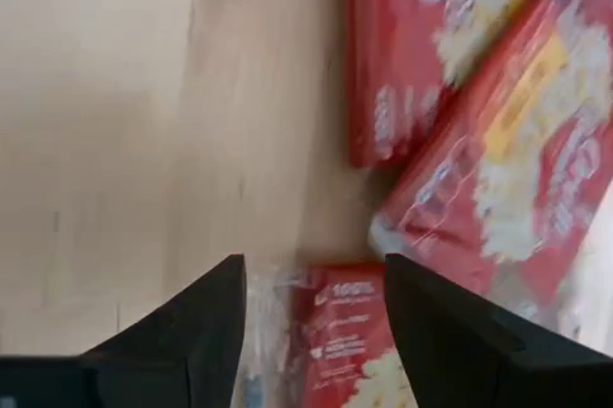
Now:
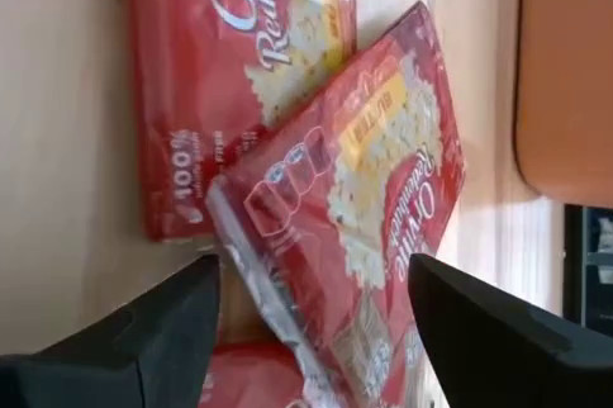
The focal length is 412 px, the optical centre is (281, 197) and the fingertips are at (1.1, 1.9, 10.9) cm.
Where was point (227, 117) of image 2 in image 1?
[416, 77]
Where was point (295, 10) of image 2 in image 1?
out of view
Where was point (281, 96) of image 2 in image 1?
[463, 53]
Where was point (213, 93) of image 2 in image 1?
[407, 57]
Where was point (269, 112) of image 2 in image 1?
[451, 68]
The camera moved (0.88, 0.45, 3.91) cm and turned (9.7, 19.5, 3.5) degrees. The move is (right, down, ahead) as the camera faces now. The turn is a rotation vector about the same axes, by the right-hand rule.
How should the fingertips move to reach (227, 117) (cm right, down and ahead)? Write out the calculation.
Same point in image 1: (416, 77)
Lens distortion: small
Corrected for the turn = (416, 77) rotated by (-9.7, -19.5, -3.5) degrees = (264, 151)
Disparity in x = 264 - 227 = 37 px
Pixels from centre = 264 - 281 = -17 px
Depth = (focal length * move right - pixels from centre * move ahead) / disparity = (412 * 0.88 - (-17) * 3.91) / 37 = (362.56 - (-66.47)) / 37 = 429.03 / 37 = 11.6 cm
Right of the camera = (x - centre x) * depth / focal length = (227 - 281) * 11.6 / 412 = -1.5 cm
Down from the camera = (y - centre y) * depth / focal length = (117 - 197) * 11.6 / 412 = -2.3 cm
Offset = (right, down, depth) - fingertips = (-1.5, -2.3, 11.6) - (1.1, 1.9, 10.9) = (-2.6, -4.2, 0.7) cm
If I closed now, would that point be between the fingertips? no
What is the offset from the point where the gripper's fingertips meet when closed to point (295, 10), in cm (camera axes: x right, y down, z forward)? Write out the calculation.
Same point in image 1: out of view, so can't triangulate
Depth ≈ 14.0 cm
Right of the camera = (x - centre x) * depth / focal length = (295 - 281) * 14.0 / 412 = 0.5 cm
Down from the camera = (y - centre y) * depth / focal length = (10 - 197) * 14.0 / 412 = -6.4 cm
Offset = (right, down, depth) - fingertips = (0.5, -6.4, 14.0) - (1.1, 1.9, 10.9) = (-0.6, -8.3, 3.1) cm
If I closed now, would that point be between the fingertips? no
